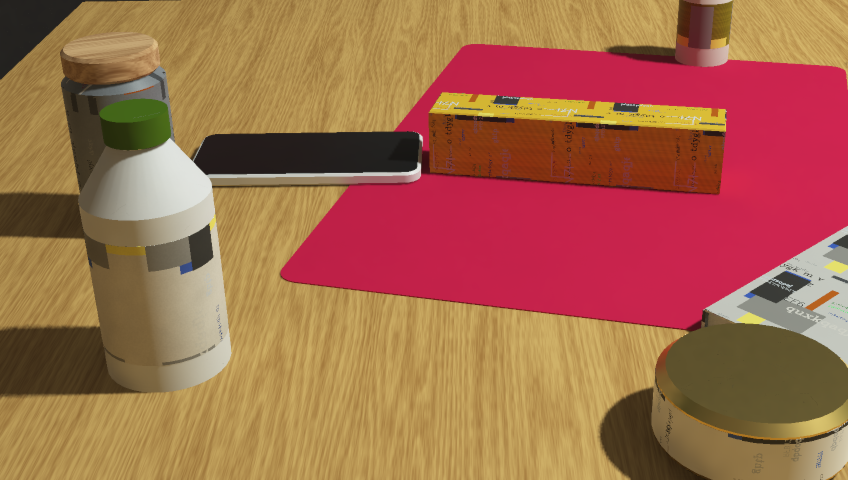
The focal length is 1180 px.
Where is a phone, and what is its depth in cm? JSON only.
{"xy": [311, 158], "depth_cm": 78.4}
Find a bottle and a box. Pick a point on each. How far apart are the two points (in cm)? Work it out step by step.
Bottle: pixel (153, 255), depth: about 52.6 cm
Box: pixel (578, 142), depth: about 74.3 cm
Offset across the image: about 22.9 cm
Depth offset = 74.3 - 52.6 = 21.7 cm
Total distance = sqrt(offset across the image^2 + depth offset^2) = sqrt(22.9^2 + 21.7^2) = 31.5 cm
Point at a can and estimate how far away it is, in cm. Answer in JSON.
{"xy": [752, 404], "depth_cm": 47.9}
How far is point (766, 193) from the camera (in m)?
0.737
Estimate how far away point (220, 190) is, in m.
0.764
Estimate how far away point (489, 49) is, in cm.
100.8
